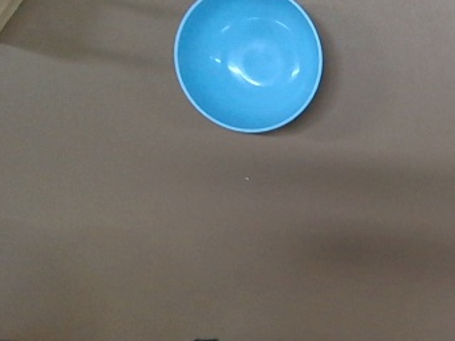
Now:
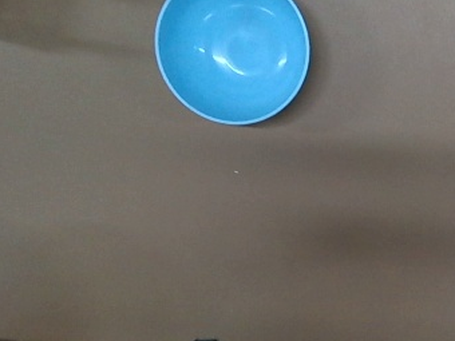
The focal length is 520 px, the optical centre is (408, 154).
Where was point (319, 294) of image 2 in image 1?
[325, 300]
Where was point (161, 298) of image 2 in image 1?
[170, 302]
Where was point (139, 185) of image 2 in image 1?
[153, 190]
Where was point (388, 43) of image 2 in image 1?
[397, 56]
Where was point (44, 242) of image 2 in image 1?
[58, 245]
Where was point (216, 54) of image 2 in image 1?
[231, 64]
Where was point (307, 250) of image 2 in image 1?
[314, 256]
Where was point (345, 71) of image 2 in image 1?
[355, 83]
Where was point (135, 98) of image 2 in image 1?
[152, 106]
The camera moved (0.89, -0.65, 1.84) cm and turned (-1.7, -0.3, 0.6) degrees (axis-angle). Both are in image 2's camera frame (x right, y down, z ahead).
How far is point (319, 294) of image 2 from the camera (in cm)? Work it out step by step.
Same point in image 1: (325, 300)
Lens distortion: small
With the camera's turn undone = (325, 300) rotated by (1.7, 0.3, -0.6) degrees = (330, 284)
Disparity in x = 330 - 319 = 11 px
Pixels from centre = 330 - 408 = -78 px
Depth = (focal length * move right - pixels from centre * move ahead) / disparity = (520 * 0.89 - (-78) * 1.84) / 11 = (462.8 - (-143.52)) / 11 = 606.32 / 11 = 55.1 cm
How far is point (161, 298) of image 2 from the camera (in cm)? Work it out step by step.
Same point in image 1: (170, 302)
Lens distortion: small
With the camera's turn undone = (170, 302) rotated by (1.7, 0.3, -0.6) degrees = (177, 288)
Disparity in x = 177 - 161 = 16 px
Pixels from centre = 177 - 408 = -231 px
Depth = (focal length * move right - pixels from centre * move ahead) / disparity = (520 * 0.89 - (-231) * 1.84) / 16 = (462.8 - (-425.04)) / 16 = 887.84 / 16 = 55.5 cm
